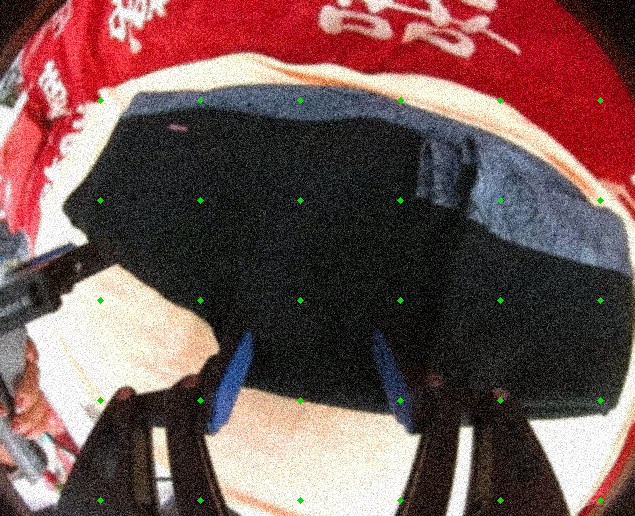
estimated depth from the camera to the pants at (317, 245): 5.1 inches
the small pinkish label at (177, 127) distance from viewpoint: 6.8 inches
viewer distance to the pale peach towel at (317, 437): 5.1 inches
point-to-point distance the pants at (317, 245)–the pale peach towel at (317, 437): 4.7 inches
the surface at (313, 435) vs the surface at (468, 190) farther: the surface at (313, 435)
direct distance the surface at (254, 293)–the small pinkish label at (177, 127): 7.0 inches
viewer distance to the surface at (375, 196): 5.1 inches
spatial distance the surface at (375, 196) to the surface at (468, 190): 2.1 inches
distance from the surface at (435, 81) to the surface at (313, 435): 11.6 inches
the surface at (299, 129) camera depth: 6.0 inches
